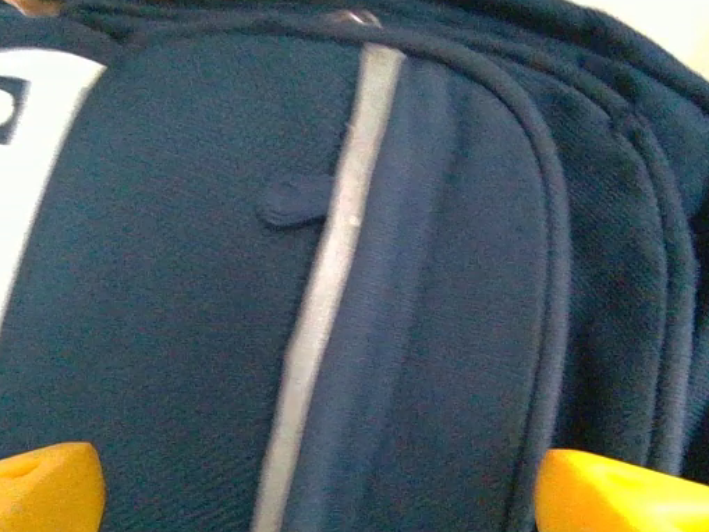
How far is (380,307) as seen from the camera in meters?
0.128

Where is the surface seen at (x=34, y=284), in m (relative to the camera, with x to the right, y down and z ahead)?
(-0.100, 0.006, 0.163)

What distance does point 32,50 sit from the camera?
0.190 meters

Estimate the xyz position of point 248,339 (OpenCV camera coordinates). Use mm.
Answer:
(-27, 18, 136)

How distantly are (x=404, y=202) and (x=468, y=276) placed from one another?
2.3 centimetres

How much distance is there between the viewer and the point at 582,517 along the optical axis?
81mm

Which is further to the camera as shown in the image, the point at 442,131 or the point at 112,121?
the point at 112,121

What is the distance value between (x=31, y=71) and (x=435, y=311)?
0.167 metres

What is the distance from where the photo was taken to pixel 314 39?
0.154 metres

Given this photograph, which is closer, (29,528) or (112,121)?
(29,528)

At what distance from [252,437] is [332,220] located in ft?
0.185

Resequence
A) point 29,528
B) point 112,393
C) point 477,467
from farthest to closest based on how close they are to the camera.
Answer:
point 112,393
point 477,467
point 29,528

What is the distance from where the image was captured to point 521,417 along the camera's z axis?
117 millimetres

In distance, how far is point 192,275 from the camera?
0.476 ft

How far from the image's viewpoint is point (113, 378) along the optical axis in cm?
14.4

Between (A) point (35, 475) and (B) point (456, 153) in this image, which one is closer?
(A) point (35, 475)

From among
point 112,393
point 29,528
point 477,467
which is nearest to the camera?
point 29,528

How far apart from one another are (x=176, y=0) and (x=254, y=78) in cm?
5.6

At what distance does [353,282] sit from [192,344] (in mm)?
46

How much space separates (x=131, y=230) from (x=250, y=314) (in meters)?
0.048

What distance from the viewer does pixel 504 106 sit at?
136 mm

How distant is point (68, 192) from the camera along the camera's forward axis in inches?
6.55

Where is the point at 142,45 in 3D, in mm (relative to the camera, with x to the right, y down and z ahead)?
(-69, -72, 175)
